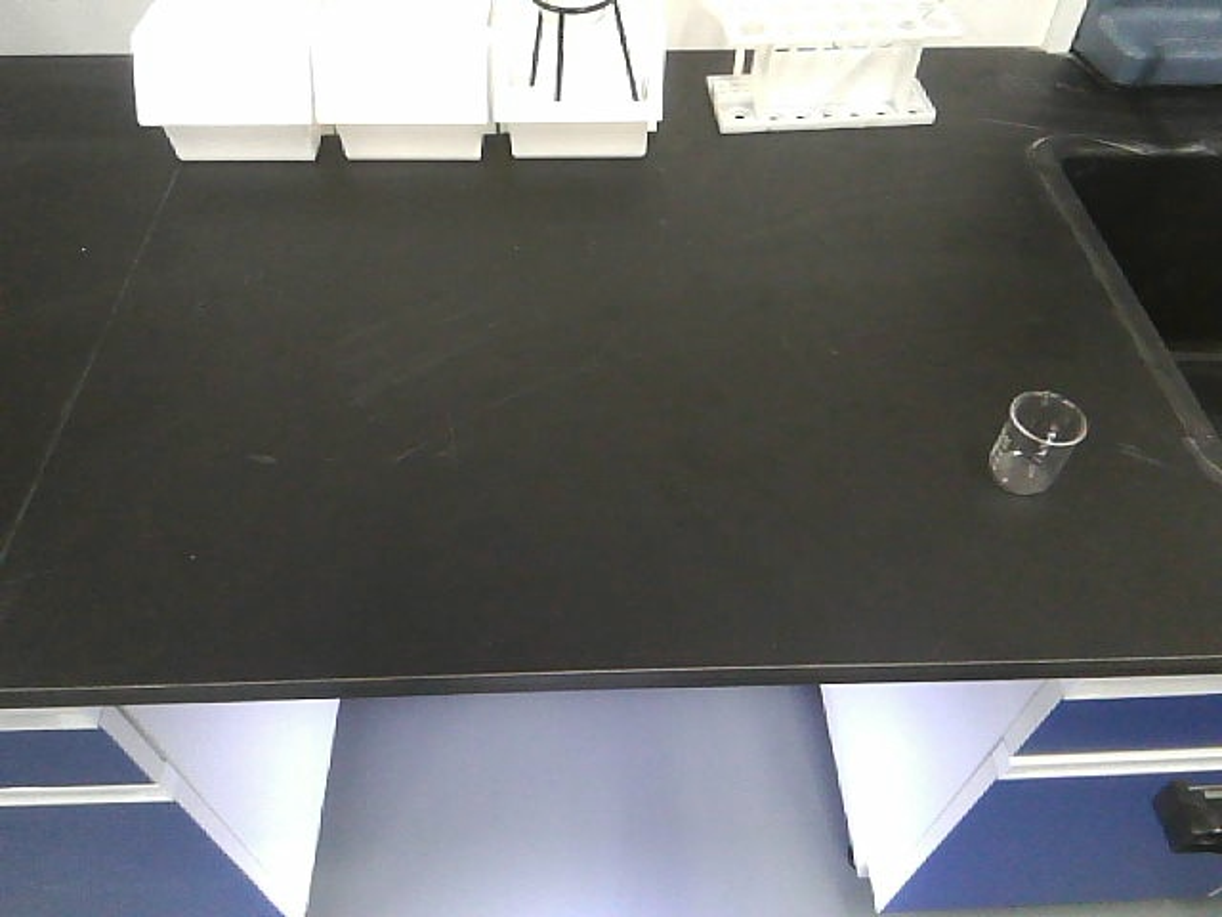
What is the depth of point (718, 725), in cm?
134.4
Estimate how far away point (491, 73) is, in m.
0.857
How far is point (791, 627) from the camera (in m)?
0.584
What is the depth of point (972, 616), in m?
0.594
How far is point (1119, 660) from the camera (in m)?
0.576
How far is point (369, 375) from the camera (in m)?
0.717
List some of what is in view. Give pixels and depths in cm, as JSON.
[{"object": "clear glass beaker", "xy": [1028, 455], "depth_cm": 66.2}, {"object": "white test tube rack", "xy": [799, 63], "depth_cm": 93.3}, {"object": "blue plastic drying rack", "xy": [1142, 42], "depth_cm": 96.9}]
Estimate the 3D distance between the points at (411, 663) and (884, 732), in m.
0.691
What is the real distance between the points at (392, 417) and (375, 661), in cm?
20.0
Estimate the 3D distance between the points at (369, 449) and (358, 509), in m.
0.052
